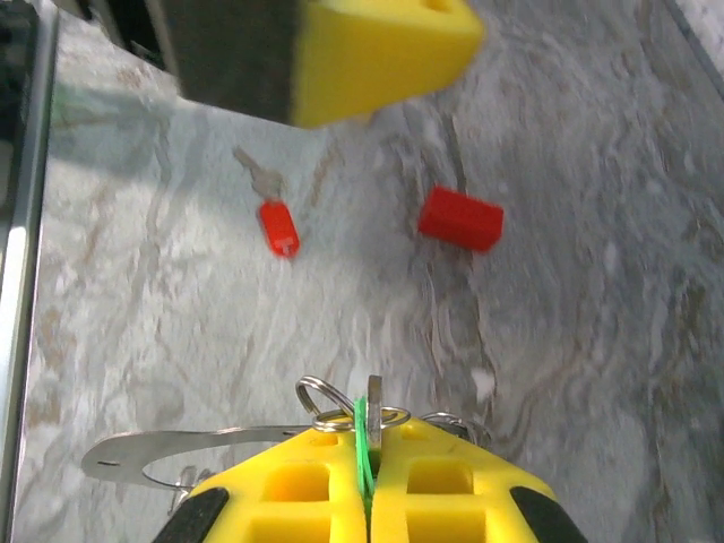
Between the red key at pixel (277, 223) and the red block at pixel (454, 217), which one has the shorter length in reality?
red key
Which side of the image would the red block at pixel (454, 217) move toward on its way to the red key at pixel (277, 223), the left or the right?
left
